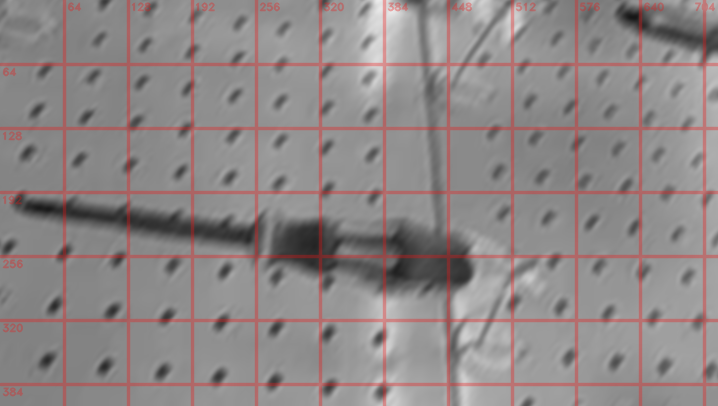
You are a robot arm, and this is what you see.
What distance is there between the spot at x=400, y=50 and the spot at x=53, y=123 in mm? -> The distance of the spot at x=400, y=50 from the spot at x=53, y=123 is about 235 millimeters.
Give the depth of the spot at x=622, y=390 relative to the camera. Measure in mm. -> The range from the camera to the spot at x=622, y=390 is 451 millimeters.
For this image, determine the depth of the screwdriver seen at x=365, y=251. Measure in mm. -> The screwdriver seen at x=365, y=251 lies at roughly 327 millimeters from the camera.
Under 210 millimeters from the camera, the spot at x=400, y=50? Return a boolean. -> False
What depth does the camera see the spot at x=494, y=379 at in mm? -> In this image, the depth of the spot at x=494, y=379 is roughly 429 millimeters.
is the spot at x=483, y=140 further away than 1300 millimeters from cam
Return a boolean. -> False
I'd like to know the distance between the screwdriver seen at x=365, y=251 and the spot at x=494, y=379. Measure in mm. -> Going straight from the screwdriver seen at x=365, y=251 to the spot at x=494, y=379 covers 145 millimeters.
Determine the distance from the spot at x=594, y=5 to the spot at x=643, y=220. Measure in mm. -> The distance separating the spot at x=594, y=5 and the spot at x=643, y=220 is roughly 178 millimeters.
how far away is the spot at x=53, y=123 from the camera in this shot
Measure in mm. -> The spot at x=53, y=123 has a depth from the camera of 415 millimeters.
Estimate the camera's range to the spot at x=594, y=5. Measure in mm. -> The camera sees the spot at x=594, y=5 at a depth of 595 millimeters.
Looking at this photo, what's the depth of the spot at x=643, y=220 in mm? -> Seen from the camera, the spot at x=643, y=220 lies at a depth of 512 millimeters.
